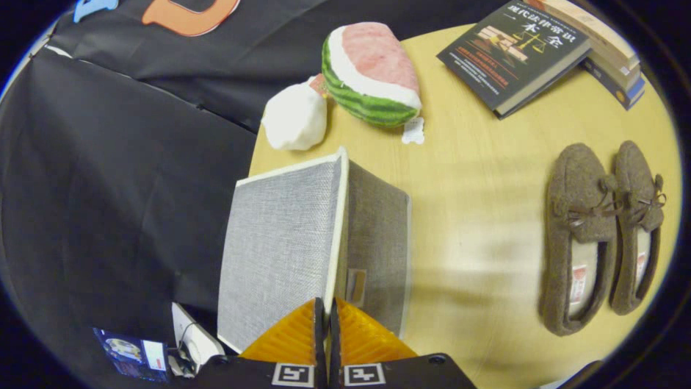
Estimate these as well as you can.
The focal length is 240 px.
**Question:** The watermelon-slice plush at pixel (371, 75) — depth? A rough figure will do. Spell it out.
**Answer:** Thirty centimetres.

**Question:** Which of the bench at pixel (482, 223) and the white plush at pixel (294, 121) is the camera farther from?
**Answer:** The white plush.

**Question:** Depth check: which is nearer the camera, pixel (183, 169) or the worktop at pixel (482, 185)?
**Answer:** The worktop at pixel (482, 185).

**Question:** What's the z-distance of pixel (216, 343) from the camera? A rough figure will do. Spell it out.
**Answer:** Fifty-six centimetres.

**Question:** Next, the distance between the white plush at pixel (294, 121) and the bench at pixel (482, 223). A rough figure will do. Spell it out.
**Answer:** Thirty-seven centimetres.

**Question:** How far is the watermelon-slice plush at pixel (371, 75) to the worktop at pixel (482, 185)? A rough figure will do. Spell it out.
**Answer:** Twenty-four centimetres.

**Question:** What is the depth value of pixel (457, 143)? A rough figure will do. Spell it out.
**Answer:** Thirty-two centimetres.

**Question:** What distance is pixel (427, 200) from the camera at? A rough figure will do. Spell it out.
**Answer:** Thirty-two centimetres.

